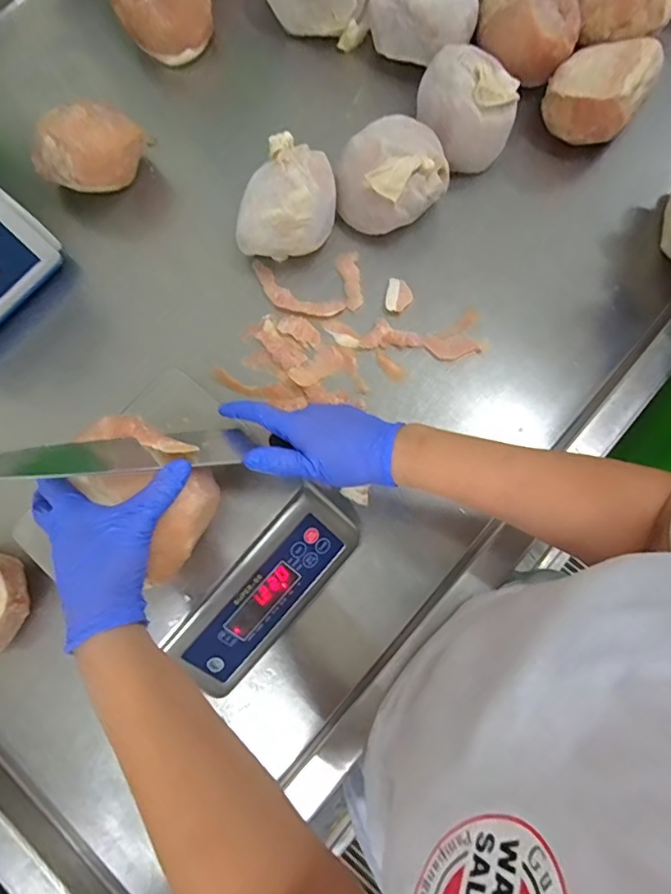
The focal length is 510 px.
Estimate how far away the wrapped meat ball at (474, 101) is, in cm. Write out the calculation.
Endpoints: (468, 44), (468, 174)
True size: about 16.8 cm
Size in the image = 174 - 44 = 130 px
Depth = focal length * true size / size in the image = 510 * 16.8 / 130 = 65.9 cm
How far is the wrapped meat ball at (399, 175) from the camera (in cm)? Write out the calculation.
Endpoints: (386, 116), (386, 235)
True size: about 14.8 cm
Size in the image = 235 - 116 = 119 px
Depth = focal length * true size / size in the image = 510 * 14.8 / 119 = 63.4 cm
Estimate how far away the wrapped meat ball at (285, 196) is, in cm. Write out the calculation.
Endpoints: (287, 130), (287, 260)
True size: about 15.7 cm
Size in the image = 260 - 130 = 130 px
Depth = focal length * true size / size in the image = 510 * 15.7 / 130 = 61.6 cm
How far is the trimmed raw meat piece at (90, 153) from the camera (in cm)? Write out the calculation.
Endpoints: (33, 148), (147, 148)
True size: about 14.4 cm
Size in the image = 147 - 33 = 114 px
Depth = focal length * true size / size in the image = 510 * 14.4 / 114 = 64.4 cm
